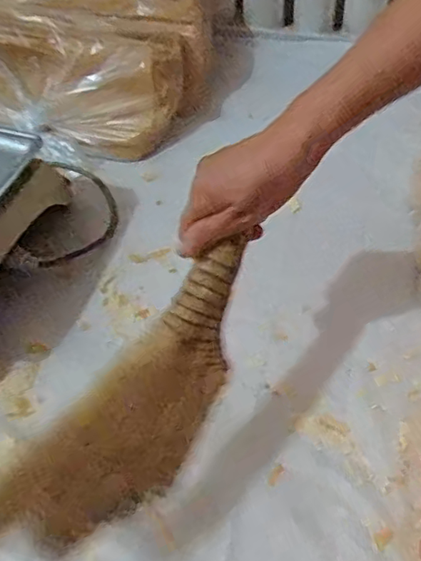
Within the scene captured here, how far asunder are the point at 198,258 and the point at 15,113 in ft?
1.509

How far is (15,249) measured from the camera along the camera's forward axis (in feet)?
1.965

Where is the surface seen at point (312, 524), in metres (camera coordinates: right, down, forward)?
(0.087, 0.201, 0.463)

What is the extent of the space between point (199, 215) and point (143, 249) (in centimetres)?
26.0

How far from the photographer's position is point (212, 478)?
1.592 ft

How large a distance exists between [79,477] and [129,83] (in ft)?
1.567

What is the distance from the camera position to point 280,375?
537 millimetres

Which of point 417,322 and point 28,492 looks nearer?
point 28,492

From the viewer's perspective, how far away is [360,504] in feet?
1.530

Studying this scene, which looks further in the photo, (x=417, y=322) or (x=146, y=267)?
(x=146, y=267)

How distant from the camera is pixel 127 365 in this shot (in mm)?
391

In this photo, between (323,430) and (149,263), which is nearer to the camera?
(323,430)

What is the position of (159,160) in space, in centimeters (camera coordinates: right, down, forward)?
(-6.5, -15.9, 71.6)

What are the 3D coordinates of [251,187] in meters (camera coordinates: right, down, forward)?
(0.030, -0.066, 0.378)

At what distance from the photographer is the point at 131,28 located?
709 mm

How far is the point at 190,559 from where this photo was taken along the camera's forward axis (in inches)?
17.91

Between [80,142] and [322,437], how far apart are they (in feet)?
1.536

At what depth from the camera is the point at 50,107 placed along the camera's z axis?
0.699 meters

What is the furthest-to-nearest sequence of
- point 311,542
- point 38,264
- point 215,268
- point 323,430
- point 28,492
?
point 38,264 → point 323,430 → point 311,542 → point 215,268 → point 28,492

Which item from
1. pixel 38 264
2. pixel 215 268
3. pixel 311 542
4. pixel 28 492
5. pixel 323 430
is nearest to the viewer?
pixel 28 492

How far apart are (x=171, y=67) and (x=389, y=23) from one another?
1.323 ft

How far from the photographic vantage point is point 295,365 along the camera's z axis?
0.542 meters

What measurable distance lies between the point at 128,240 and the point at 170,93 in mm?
212
